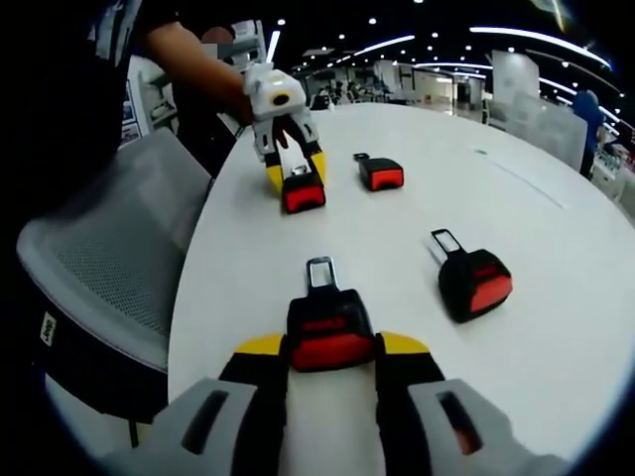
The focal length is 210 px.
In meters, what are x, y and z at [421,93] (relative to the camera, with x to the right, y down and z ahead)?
(2.664, -4.145, 4.252)

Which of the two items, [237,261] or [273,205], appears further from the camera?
[273,205]

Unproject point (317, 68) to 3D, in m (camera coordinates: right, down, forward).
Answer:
(-0.196, -5.152, 4.603)

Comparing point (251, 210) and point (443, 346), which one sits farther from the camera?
point (251, 210)

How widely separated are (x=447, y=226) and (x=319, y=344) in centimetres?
17.7

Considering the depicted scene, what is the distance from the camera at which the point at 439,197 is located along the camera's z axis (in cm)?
23.9

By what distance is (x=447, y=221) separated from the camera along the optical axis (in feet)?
0.663

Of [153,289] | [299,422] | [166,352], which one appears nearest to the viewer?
[299,422]

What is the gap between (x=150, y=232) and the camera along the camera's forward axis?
20.7 centimetres

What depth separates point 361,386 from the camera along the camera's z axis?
10.3 cm

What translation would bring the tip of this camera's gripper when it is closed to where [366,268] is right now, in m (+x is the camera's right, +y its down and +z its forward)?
(0.031, -0.041, 0.048)

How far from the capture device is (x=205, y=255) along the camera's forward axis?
219mm

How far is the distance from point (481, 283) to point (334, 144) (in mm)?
461

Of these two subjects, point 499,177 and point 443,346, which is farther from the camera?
point 499,177

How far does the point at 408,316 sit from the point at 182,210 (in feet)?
1.190

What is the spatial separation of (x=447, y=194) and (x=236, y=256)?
10.70 inches

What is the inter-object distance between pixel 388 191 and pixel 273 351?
239 millimetres

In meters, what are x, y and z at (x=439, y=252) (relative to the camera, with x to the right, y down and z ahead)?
(0.105, 0.008, 0.172)

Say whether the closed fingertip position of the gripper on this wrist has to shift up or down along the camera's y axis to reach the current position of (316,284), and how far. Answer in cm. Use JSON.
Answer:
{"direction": "up", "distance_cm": 3.0}

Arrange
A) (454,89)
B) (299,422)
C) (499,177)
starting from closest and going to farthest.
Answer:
(299,422) → (499,177) → (454,89)

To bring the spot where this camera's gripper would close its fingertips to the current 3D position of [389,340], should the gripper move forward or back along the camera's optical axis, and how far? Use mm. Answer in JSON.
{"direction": "back", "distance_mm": 29}

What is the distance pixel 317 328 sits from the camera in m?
0.113

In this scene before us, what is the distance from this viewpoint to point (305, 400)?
10.0 cm

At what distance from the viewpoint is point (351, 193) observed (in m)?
0.271

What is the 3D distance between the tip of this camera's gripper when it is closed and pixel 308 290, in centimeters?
4.5

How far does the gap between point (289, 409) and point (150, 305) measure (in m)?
0.180

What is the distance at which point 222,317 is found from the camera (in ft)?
0.500
